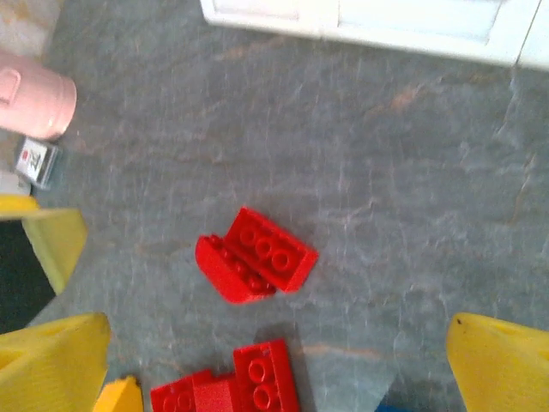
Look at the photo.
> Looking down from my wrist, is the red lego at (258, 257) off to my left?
Yes
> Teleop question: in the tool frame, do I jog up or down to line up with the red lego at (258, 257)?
Down.
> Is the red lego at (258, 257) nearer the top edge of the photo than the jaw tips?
Yes.
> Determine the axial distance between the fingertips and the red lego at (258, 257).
Approx. 12.9 centimeters.
